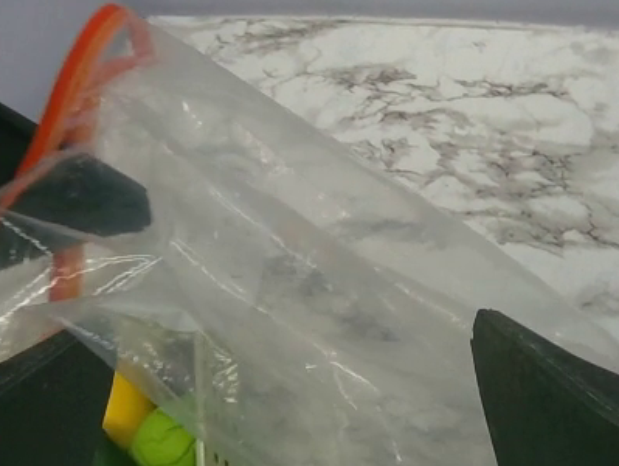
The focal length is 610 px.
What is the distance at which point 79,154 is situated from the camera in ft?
0.689

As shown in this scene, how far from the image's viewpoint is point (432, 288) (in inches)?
17.82

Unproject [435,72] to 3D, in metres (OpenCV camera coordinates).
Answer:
(0.121, -0.154, 0.585)

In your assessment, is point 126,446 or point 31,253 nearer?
point 31,253

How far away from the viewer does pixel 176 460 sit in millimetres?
383

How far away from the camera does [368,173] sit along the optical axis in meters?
0.542

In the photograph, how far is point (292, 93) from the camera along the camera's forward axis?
644mm

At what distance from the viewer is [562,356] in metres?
0.110

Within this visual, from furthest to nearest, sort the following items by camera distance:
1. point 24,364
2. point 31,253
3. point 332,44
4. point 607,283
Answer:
1. point 332,44
2. point 607,283
3. point 31,253
4. point 24,364

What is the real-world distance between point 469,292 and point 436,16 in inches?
12.79

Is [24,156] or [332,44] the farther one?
[332,44]

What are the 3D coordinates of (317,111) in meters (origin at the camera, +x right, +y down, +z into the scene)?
(0.008, -0.122, 0.617)

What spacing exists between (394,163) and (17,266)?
39.2 cm

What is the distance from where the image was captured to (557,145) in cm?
48.8

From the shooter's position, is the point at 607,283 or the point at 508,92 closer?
the point at 607,283

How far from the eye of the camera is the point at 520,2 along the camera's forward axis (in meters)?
0.572

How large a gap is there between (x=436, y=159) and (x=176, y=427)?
0.303 m

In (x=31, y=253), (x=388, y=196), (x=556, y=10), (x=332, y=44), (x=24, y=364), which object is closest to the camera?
(x=24, y=364)

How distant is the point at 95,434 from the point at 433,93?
49.7 cm

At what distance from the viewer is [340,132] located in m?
0.587

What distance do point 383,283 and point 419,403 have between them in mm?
95

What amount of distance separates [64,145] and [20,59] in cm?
66.6

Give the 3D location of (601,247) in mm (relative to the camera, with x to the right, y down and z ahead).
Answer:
(207, 10, 427)
